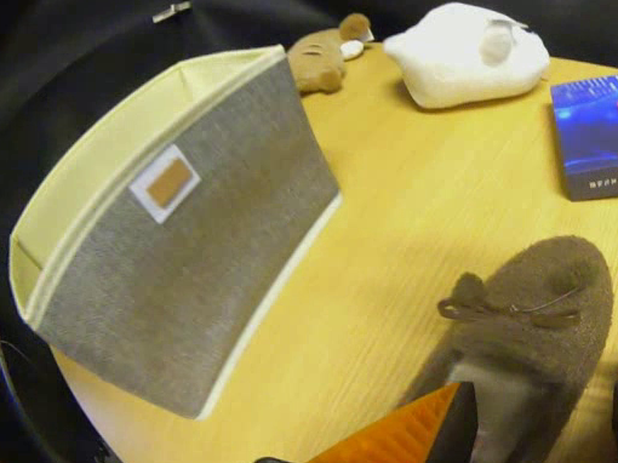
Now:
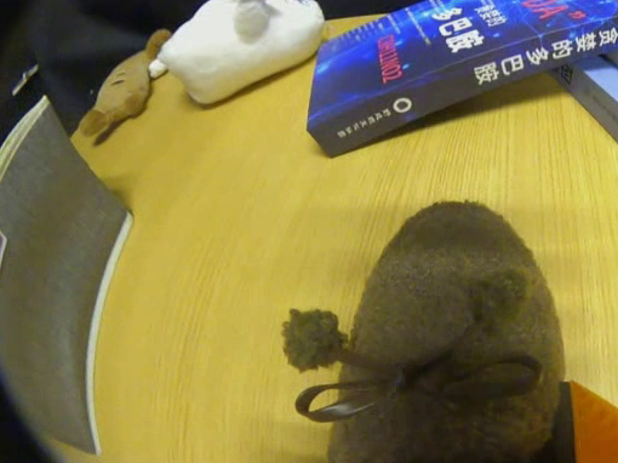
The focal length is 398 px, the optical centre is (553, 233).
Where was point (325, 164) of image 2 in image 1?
[566, 205]
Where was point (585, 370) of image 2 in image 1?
out of view
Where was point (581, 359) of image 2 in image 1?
out of view
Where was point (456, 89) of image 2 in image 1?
out of view
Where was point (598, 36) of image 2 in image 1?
out of view
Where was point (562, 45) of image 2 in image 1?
out of view
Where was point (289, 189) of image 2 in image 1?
[531, 220]
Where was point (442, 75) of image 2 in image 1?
out of view
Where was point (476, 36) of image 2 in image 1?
out of view
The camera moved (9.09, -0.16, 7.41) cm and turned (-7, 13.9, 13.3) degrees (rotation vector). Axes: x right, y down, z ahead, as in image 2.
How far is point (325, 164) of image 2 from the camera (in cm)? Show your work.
In image 1: (566, 205)
Lens distortion: too large to triangulate
Estimated depth ≈ 26.7 cm
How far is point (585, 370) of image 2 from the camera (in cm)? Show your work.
In image 1: out of view, so can't triangulate
Estimated depth ≈ 19.6 cm
